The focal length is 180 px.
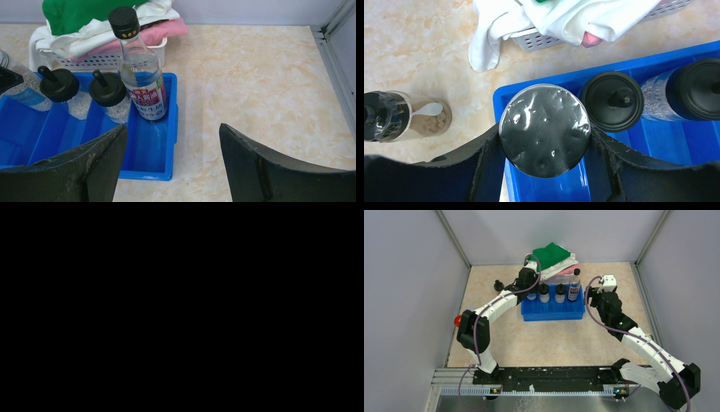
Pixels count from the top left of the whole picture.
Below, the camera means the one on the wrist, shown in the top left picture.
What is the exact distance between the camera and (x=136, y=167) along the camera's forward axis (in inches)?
14.29

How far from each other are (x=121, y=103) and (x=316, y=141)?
401 millimetres

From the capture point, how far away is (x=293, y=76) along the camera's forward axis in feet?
1.47

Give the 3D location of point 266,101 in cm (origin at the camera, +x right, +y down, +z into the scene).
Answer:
(20.5, -0.1, 42.1)

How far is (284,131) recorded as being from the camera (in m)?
0.39

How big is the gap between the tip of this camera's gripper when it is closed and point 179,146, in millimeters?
245

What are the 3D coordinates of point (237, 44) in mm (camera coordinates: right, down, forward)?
(166, -161, 507)

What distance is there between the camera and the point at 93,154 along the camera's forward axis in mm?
88

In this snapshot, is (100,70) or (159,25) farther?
(100,70)

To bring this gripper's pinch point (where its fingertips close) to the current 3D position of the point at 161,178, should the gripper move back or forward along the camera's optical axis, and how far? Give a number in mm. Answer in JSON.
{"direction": "forward", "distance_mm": 126}

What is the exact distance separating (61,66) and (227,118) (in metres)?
0.46

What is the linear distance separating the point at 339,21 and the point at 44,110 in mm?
799

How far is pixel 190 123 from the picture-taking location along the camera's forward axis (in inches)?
15.95

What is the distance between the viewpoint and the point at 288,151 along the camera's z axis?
0.37 metres

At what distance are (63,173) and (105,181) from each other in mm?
44

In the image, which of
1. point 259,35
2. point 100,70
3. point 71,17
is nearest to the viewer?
point 71,17

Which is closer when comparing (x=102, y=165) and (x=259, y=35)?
(x=102, y=165)

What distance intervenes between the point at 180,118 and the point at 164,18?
0.23m

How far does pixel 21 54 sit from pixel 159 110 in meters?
0.48

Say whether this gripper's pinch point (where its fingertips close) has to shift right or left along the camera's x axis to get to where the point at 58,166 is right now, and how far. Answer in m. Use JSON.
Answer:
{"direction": "left", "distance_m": 0.040}

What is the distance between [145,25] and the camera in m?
0.40

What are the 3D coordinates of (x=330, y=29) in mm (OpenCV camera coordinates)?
(453, -215, 534)

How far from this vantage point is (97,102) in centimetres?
31.7

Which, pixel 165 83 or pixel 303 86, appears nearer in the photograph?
pixel 165 83

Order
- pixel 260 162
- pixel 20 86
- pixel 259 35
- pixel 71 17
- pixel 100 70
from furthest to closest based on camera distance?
pixel 259 35, pixel 100 70, pixel 71 17, pixel 20 86, pixel 260 162

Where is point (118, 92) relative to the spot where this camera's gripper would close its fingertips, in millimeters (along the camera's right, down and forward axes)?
(-99, -37, 168)

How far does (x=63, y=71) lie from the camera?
13.42 inches
